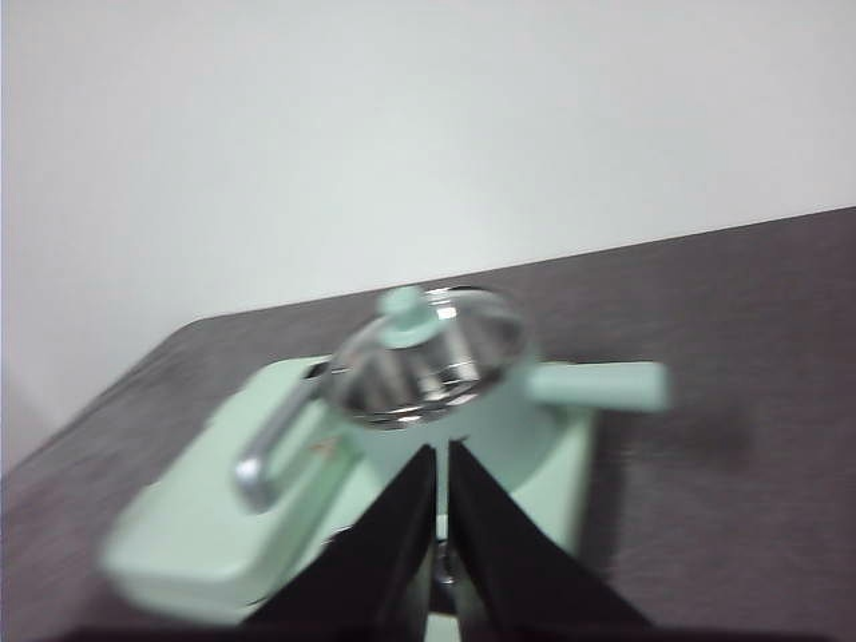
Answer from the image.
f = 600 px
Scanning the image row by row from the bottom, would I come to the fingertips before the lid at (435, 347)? yes
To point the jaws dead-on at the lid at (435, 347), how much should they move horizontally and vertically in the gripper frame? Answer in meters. left: 0.003m and down: 0.104m
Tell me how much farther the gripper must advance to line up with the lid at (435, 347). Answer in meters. ~0.293m
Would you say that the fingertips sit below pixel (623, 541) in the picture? no
